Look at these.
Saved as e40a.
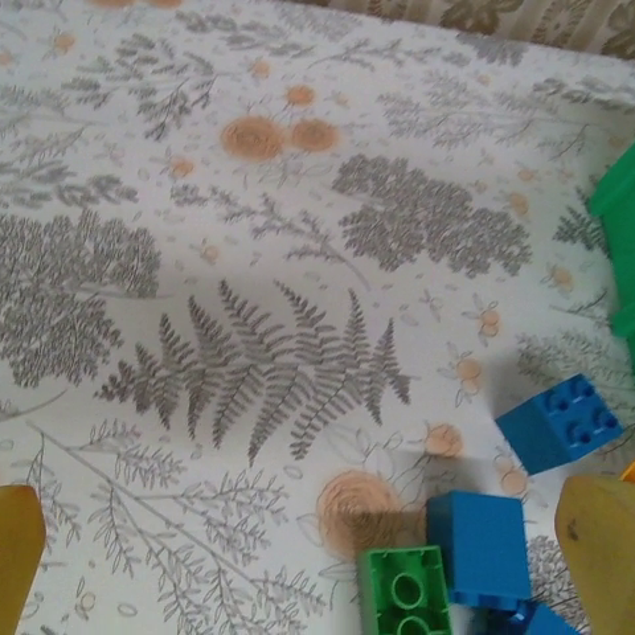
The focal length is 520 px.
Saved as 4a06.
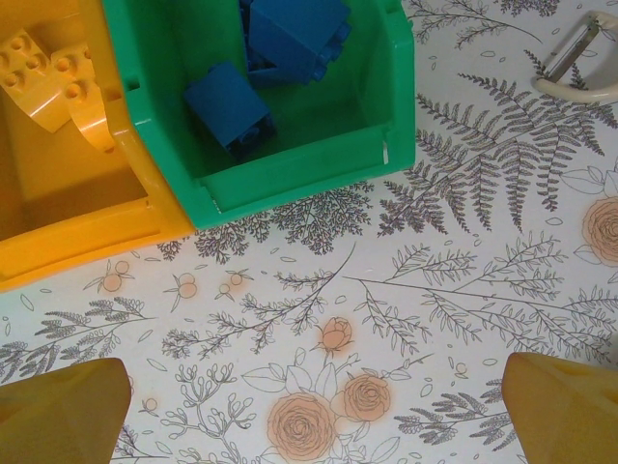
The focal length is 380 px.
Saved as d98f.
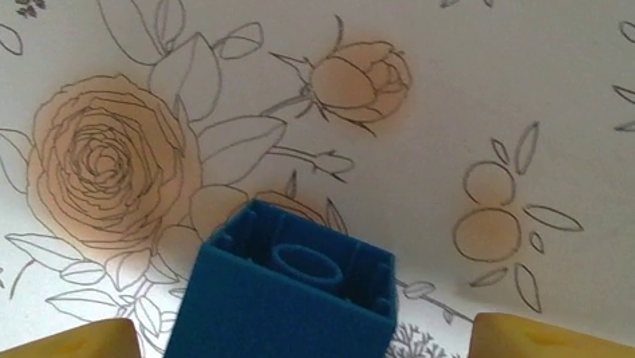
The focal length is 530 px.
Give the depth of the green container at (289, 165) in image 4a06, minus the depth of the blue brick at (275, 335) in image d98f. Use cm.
10.8 cm
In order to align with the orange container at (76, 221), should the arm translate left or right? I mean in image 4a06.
Left
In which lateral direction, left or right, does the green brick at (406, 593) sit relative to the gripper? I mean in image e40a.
Right
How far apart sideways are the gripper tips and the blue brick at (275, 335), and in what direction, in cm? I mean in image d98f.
Left: 0.5 cm
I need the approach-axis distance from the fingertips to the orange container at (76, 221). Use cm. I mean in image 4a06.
Around 10.2 cm
